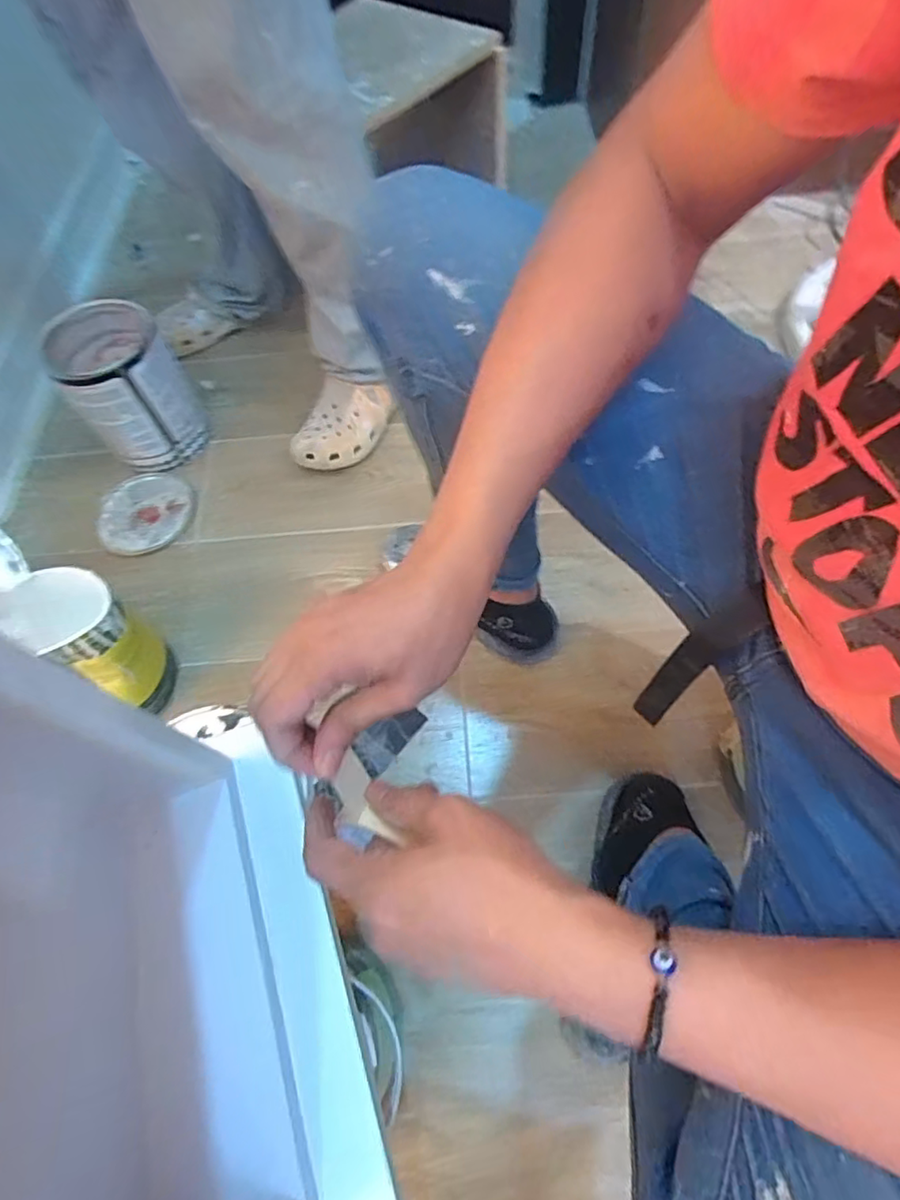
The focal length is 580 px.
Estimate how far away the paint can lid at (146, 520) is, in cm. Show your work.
Endpoints: (98, 515), (194, 515)
Real size ≈ 15.1 cm
Apparent size = 194 - 98 = 96 px
Depth = focal length * real size / apparent size = 580 * 15.1 / 96 = 91.2 cm
